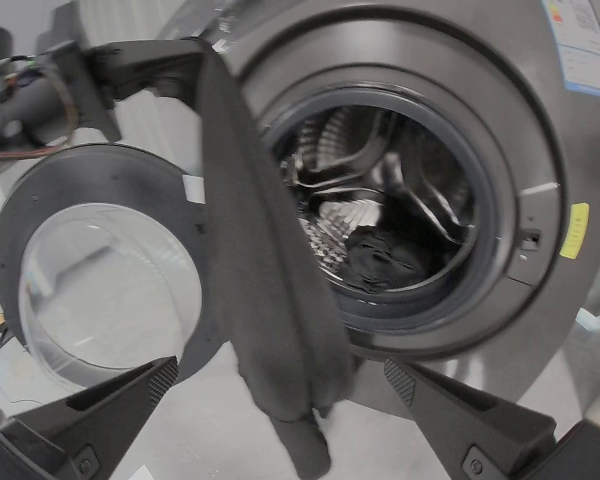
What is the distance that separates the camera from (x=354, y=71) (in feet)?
0.58

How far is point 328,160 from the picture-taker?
544 mm

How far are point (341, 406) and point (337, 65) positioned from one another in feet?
2.15

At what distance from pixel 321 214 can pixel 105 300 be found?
1.784ft

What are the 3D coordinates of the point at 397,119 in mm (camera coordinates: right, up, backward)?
(205, 249, -408)

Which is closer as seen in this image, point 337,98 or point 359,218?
point 337,98

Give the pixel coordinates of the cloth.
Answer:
(268, 287)

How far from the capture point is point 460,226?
44.9cm

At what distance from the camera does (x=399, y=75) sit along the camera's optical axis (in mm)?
161

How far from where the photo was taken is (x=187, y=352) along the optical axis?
1.109 ft

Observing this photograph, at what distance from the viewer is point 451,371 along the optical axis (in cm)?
26.9

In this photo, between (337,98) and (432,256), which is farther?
(432,256)

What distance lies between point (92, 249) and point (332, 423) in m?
0.61

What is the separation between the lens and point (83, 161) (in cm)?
20.3

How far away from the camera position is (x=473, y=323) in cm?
22.8

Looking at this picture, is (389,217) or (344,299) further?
(389,217)

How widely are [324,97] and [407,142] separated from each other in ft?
0.99

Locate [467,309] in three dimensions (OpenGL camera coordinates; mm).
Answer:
(205, -81, -226)
